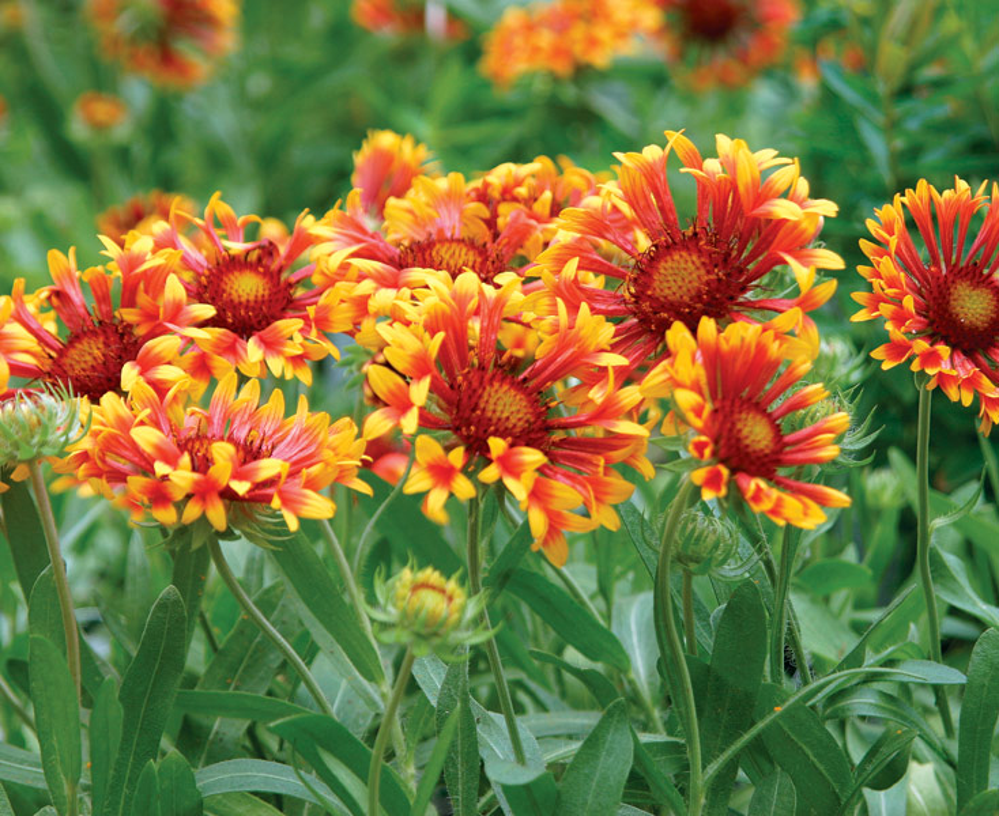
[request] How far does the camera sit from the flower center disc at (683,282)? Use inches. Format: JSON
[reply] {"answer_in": 14.9}
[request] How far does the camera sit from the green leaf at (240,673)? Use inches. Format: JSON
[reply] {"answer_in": 17.1}
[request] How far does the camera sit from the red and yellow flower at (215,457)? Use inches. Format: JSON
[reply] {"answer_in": 14.2}
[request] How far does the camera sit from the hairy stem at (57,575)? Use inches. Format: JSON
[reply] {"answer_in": 15.0}
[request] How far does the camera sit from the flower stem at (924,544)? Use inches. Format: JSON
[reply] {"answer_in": 15.9}
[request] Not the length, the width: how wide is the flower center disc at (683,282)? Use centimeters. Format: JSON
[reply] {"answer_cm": 2.8}
